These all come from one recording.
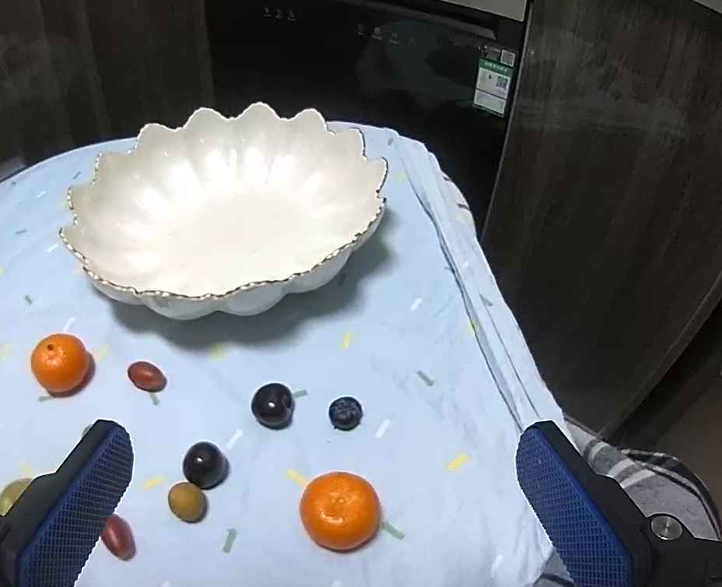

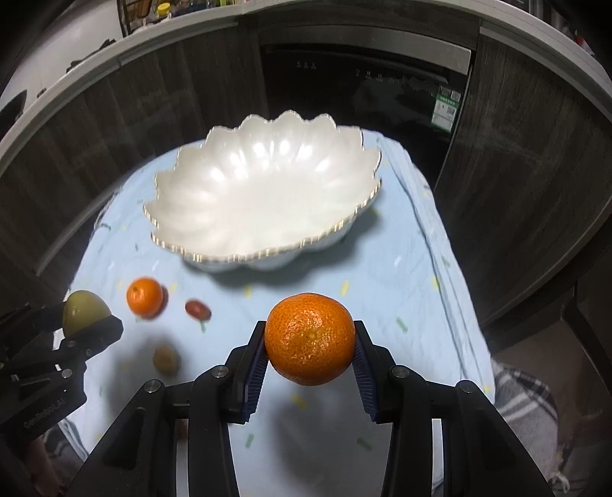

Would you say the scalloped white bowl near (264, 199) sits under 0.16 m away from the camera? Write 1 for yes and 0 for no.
0
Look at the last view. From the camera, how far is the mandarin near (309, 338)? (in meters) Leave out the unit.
0.092
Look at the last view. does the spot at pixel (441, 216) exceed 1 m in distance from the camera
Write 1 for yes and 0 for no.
0
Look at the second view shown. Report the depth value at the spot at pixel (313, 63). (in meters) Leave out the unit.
0.420
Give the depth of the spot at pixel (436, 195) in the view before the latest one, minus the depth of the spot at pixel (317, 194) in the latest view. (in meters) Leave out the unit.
0.186
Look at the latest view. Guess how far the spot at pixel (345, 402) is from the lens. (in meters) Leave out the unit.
0.167
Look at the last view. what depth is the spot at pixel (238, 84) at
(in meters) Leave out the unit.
0.565
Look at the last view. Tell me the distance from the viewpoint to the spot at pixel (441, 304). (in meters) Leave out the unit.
0.203
